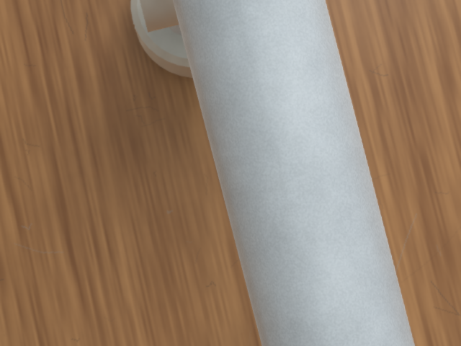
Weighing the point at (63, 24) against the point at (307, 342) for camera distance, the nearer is the point at (307, 342).
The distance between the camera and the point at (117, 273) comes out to 76.6 cm.
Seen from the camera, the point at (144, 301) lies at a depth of 76.4 cm.
